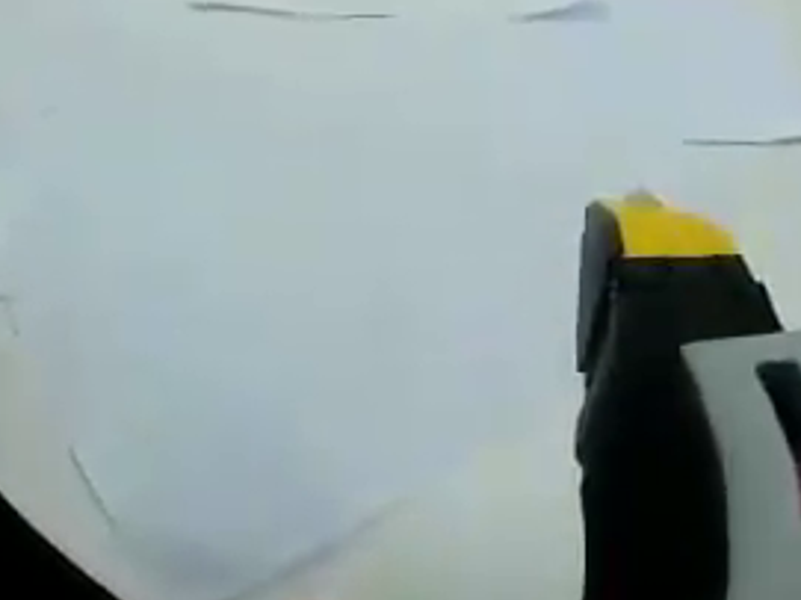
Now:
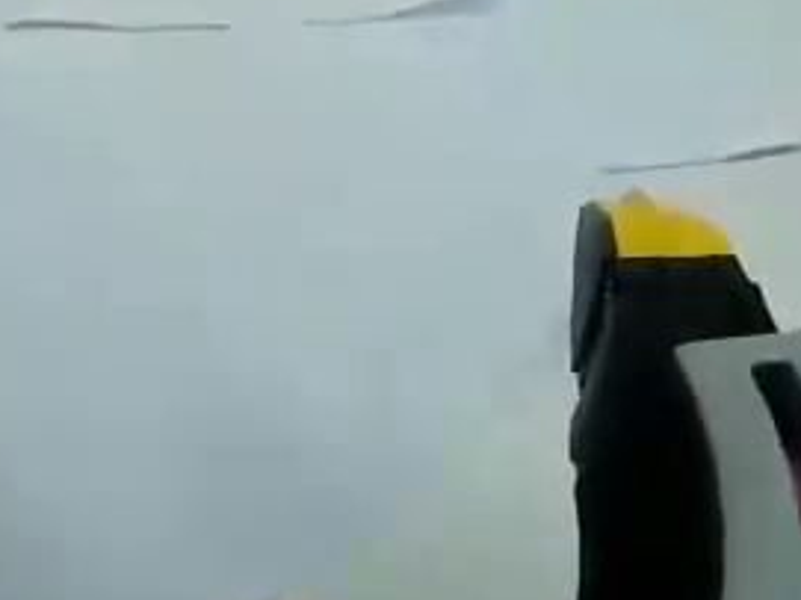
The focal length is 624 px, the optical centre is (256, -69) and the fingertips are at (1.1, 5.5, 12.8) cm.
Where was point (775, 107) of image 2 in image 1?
out of view
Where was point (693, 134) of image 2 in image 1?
[753, 123]
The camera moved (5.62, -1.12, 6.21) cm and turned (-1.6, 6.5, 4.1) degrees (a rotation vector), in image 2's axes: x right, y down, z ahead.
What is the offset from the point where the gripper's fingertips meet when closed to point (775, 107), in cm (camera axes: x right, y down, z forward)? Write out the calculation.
In image 1: out of view, so can't triangulate
Depth by eye ≈ 21.7 cm
Right of the camera ≈ 25.5 cm
Down from the camera ≈ 8.7 cm
Offset = (right, down, depth) − fingertips = (25.5, 8.7, 21.7) − (1.1, 5.5, 12.8) = (24.4, 3.2, 8.9) cm
Would closing now pinch that exact spot? no
